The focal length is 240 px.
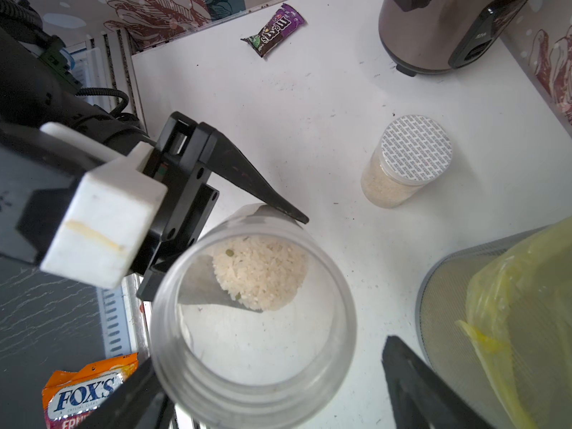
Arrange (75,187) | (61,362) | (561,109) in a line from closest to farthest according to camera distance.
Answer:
(75,187) < (61,362) < (561,109)

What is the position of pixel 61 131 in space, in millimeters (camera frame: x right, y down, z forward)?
(-81, -28, 85)

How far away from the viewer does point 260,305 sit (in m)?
0.152

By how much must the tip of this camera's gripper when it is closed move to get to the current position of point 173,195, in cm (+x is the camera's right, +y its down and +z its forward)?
(-6.6, -6.0, 4.5)

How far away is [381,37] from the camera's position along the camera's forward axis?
43.7cm

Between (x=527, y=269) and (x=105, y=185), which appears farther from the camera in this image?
(x=527, y=269)

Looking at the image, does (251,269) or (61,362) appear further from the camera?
(61,362)

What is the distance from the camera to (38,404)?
1.189ft

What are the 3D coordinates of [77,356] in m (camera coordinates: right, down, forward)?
(-0.325, 0.207, 0.374)

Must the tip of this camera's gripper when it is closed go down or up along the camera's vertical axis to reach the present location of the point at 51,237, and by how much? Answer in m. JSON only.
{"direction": "up", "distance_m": 0.044}

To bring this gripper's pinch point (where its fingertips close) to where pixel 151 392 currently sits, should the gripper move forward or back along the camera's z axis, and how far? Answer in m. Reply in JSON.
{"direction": "back", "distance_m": 0.023}

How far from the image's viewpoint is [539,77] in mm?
465

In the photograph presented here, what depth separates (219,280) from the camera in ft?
0.501

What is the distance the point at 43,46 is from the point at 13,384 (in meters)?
0.475

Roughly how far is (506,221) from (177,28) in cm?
76.2

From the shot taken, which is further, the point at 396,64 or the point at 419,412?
the point at 396,64

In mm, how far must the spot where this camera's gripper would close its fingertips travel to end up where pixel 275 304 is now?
54

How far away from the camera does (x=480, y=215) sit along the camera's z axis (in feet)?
1.290

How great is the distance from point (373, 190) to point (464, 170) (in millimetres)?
178

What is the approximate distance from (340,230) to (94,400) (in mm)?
419

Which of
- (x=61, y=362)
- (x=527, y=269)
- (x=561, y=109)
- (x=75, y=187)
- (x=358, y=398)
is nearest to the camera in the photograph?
(x=75, y=187)

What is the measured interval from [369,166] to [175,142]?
0.290 m

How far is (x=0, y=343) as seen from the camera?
383 mm

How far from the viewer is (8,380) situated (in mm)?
371

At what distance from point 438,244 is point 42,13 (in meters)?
0.825

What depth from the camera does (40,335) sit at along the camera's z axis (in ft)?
1.256

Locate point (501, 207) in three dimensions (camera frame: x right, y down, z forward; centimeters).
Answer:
(35.2, -1.0, 39.4)
